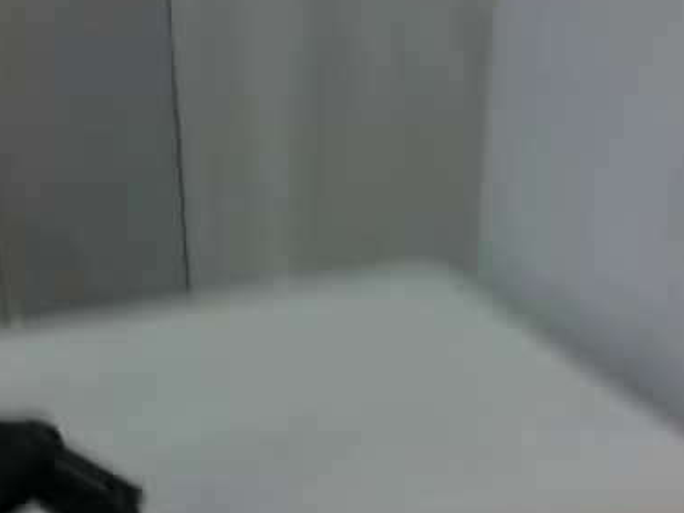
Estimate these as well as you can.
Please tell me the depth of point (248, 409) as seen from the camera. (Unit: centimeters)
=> About 63.1 cm.
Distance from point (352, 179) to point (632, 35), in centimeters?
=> roughly 68.5 cm
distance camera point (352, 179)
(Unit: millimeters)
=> Roughly 1359 mm from the viewpoint.
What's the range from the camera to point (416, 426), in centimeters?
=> Roughly 62.0 cm from the viewpoint.
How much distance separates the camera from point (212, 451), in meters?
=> 0.589 m or so.
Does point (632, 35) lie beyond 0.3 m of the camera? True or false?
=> True.
